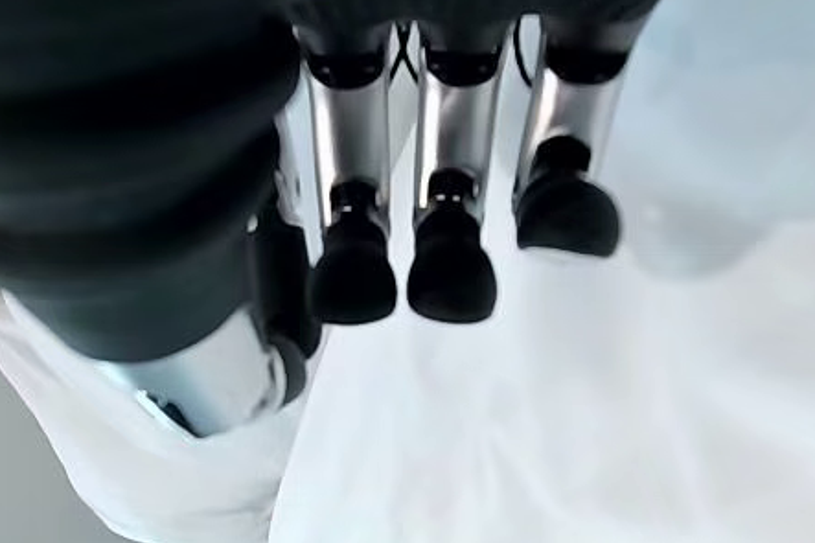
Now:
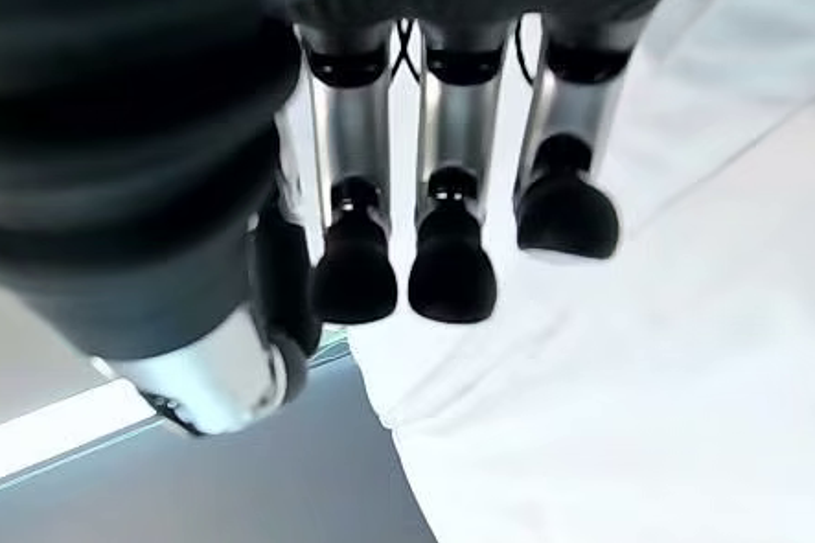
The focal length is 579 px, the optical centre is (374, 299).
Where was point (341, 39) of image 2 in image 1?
on the gripper
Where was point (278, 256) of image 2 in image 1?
on the gripper
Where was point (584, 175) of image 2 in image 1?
on the gripper
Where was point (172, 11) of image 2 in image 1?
on the gripper
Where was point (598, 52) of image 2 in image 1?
on the gripper
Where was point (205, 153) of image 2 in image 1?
on the gripper
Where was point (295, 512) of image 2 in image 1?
out of view
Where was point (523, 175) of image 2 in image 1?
on the gripper
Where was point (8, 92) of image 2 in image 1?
on the gripper
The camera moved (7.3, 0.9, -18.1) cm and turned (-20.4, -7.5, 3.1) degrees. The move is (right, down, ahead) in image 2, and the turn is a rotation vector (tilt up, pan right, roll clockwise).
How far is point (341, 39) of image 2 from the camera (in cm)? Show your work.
Match in image 1: it moves with the camera, so can't triangulate
Estimated depth ≈ 11.4 cm
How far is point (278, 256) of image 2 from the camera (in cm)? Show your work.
Match in image 1: it moves with the camera, so can't triangulate
Estimated depth ≈ 13.6 cm
